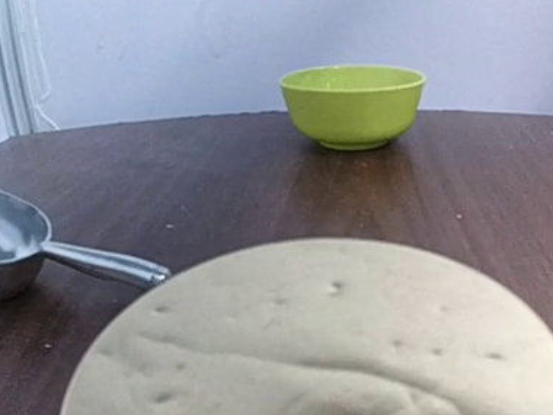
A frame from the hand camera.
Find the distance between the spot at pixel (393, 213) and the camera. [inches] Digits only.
10.4
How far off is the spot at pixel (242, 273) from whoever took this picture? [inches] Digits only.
3.8
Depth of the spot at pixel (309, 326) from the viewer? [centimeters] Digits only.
8.1
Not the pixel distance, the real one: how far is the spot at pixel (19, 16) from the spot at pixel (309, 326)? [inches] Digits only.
24.9
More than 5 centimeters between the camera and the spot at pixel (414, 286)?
Yes.
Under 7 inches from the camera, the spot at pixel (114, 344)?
Yes.
